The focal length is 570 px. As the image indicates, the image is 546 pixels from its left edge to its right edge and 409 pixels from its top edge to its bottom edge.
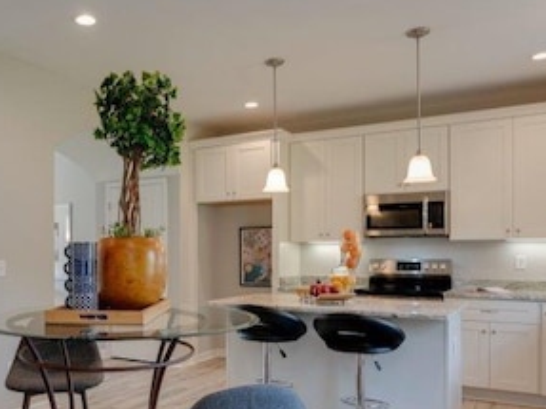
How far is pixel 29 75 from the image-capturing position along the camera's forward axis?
426 centimetres

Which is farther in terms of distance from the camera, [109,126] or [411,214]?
[411,214]

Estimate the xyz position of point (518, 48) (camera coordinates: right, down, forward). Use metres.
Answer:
(1.70, -1.10, 4.66)

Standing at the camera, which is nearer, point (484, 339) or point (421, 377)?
point (421, 377)

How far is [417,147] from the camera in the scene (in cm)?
569

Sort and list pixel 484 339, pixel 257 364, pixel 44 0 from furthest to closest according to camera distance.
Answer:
pixel 484 339
pixel 257 364
pixel 44 0

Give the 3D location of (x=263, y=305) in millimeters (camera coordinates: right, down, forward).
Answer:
(-80, 656, 3677)

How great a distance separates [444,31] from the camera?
13.8 ft

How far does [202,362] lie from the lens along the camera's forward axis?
6.34 m

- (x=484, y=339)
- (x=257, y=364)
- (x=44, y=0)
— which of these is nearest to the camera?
(x=44, y=0)

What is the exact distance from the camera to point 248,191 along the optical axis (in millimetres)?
6179

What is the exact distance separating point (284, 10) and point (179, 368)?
388 centimetres

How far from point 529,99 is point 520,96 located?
10 centimetres

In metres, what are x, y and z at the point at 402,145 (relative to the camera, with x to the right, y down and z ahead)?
(1.17, -0.54, 5.84)

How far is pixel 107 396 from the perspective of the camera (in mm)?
4708

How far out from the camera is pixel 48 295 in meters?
4.25

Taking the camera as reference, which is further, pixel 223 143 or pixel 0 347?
pixel 223 143

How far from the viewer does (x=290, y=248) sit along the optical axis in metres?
6.33

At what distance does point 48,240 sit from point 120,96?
2834 mm

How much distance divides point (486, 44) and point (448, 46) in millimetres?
253

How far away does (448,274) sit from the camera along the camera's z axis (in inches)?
232

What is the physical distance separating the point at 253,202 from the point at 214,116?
1.11m

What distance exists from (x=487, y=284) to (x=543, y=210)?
849 millimetres
